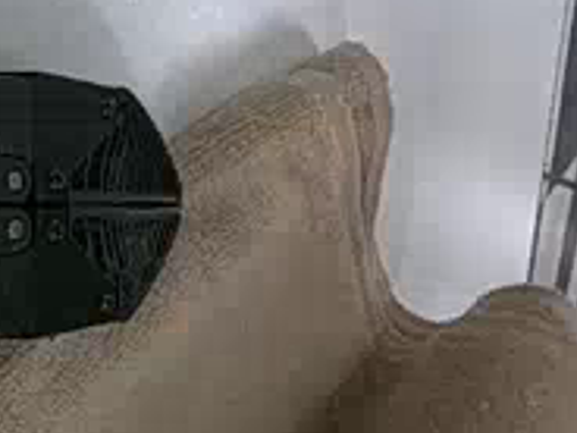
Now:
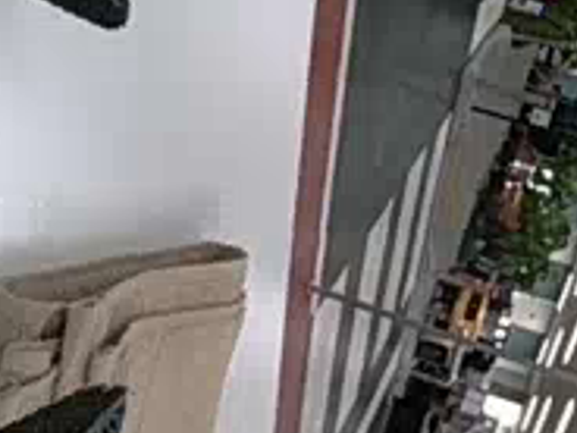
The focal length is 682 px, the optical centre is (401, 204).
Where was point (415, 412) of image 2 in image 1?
out of view
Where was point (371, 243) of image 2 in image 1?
out of view
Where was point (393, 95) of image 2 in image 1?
out of view
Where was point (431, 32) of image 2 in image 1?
out of view
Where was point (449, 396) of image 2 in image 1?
out of view
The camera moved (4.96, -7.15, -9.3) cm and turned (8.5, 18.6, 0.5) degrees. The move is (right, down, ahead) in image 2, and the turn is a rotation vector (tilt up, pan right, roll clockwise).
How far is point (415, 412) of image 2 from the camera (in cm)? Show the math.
Same point in image 1: out of view, so can't triangulate
Depth by eye ≈ 980.0 cm
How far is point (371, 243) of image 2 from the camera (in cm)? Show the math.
Same point in image 1: out of view, so can't triangulate
Depth by eye ≈ 497.9 cm
